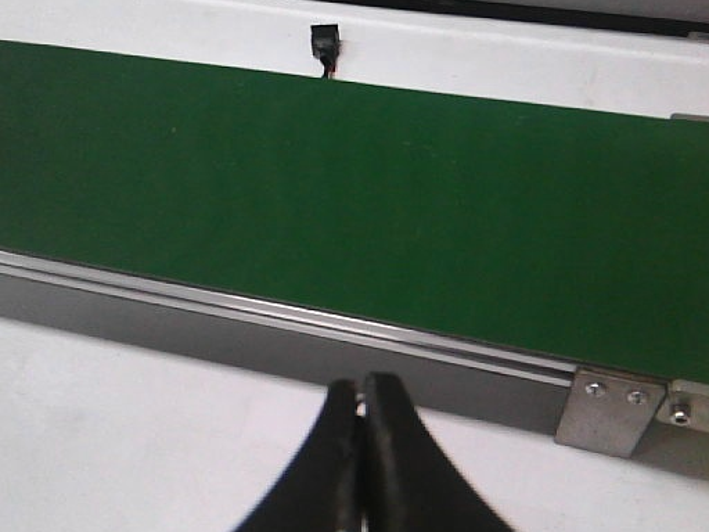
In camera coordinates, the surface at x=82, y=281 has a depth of 32.6 cm.
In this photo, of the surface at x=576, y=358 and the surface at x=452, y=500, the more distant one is the surface at x=576, y=358.
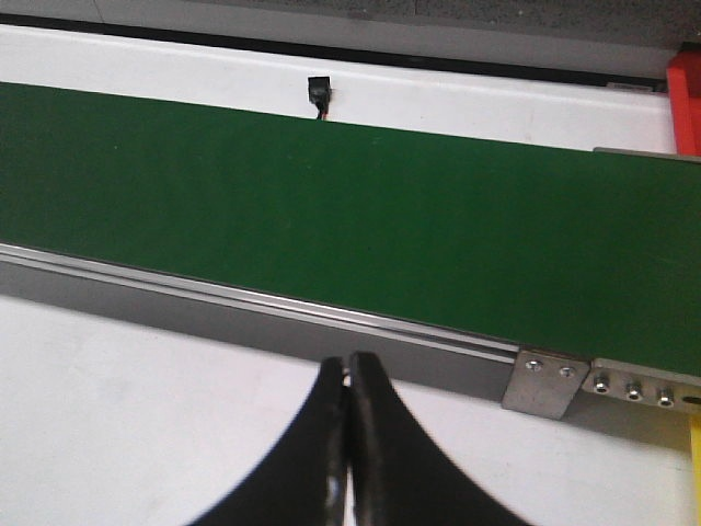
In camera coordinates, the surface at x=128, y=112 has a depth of 40.7 cm.
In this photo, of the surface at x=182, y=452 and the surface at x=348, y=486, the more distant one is the surface at x=182, y=452.
